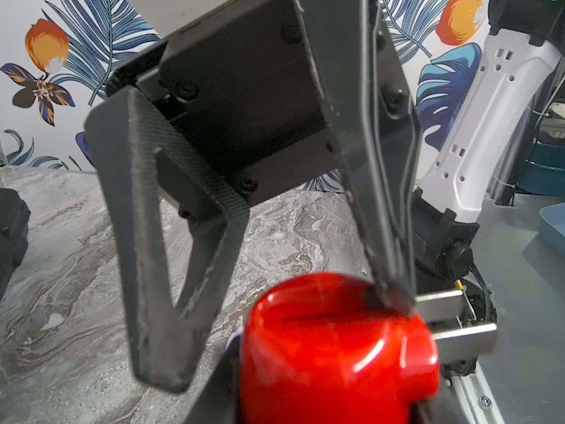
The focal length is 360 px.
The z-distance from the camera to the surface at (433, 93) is 64.6 centimeters.
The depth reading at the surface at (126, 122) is 11.1 centimeters.
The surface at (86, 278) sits 50.8 centimeters from the camera.
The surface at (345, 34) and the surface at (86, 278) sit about 50.7 centimeters from each other.
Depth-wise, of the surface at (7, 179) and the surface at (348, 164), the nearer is the surface at (348, 164).
